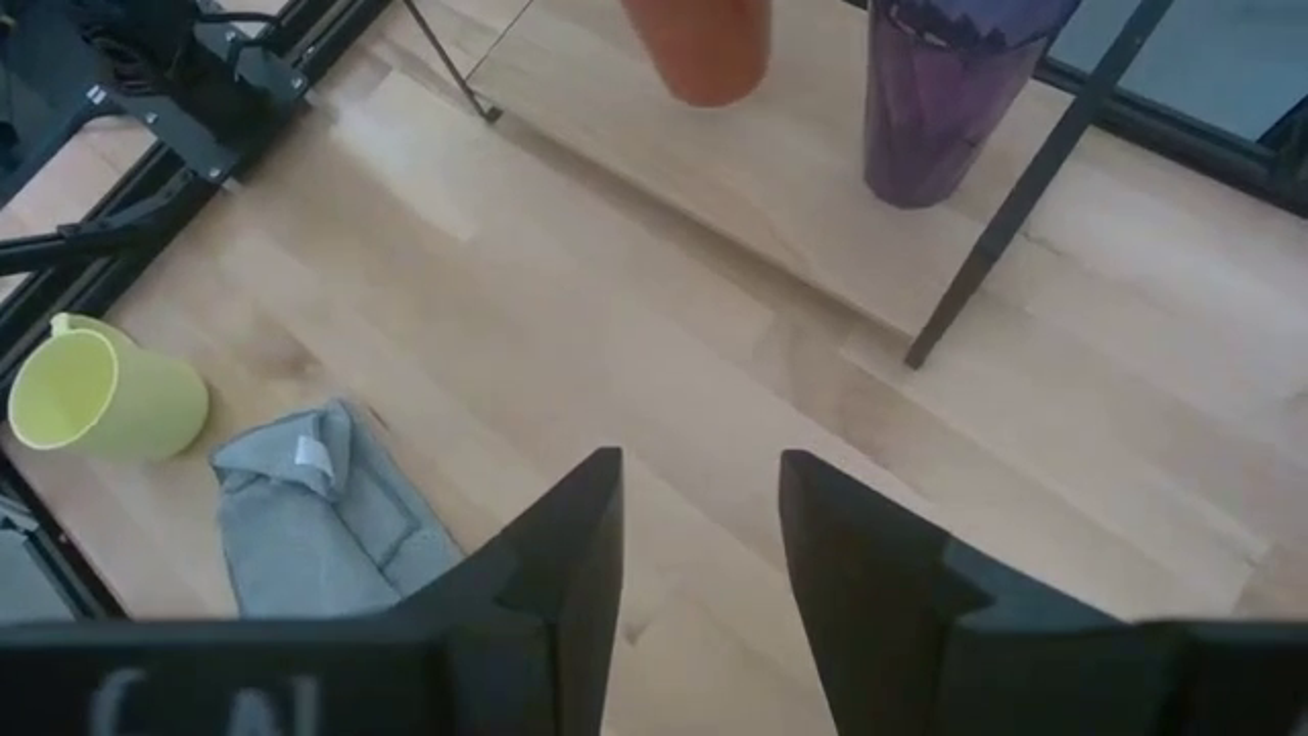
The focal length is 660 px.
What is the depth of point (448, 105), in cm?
57.8
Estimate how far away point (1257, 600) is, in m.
0.368
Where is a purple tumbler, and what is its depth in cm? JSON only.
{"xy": [955, 50], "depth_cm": 27.7}
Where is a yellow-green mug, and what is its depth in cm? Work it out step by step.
Position in the image: (107, 397)
Edges: (88, 454), (133, 342)
Size in pixels = sqrt((133 - 88)^2 + (454 - 342)^2) = 121 px
True size: about 8.2 cm
Distance = focal length * true size / size in pixels = 660 * 8.2 / 121 = 44.7 cm
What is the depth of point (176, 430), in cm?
50.7
